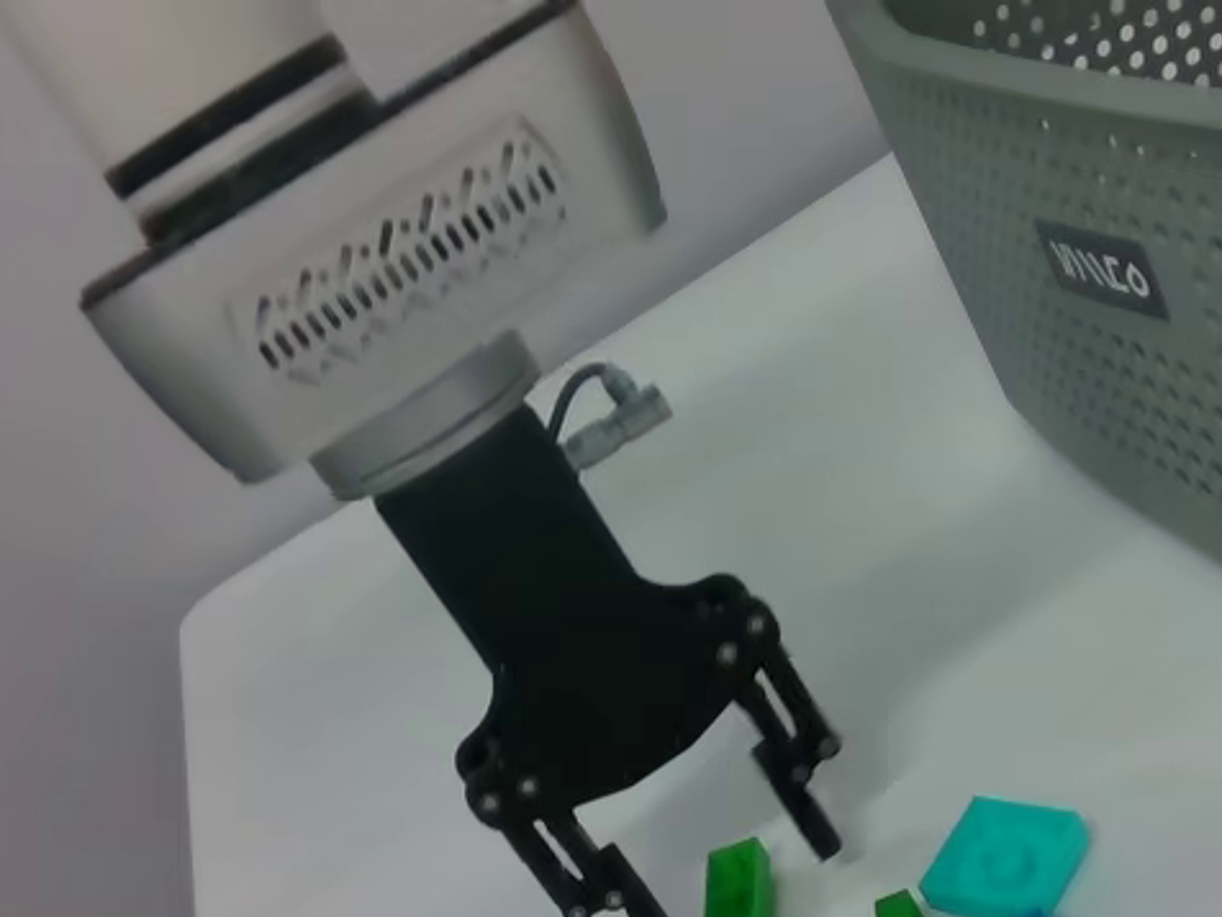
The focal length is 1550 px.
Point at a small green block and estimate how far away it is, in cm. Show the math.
Position in the image: (738, 892)
Edge pixels: (707, 896), (774, 896)
Apparent span = 774 - 707 = 67 px
Physical span: about 1.9 cm
Depth = focal length * physical span / apparent span = 1550 * 1.9 / 67 = 44.0 cm
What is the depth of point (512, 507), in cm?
34.0
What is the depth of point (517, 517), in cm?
34.2
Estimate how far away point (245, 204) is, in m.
0.271
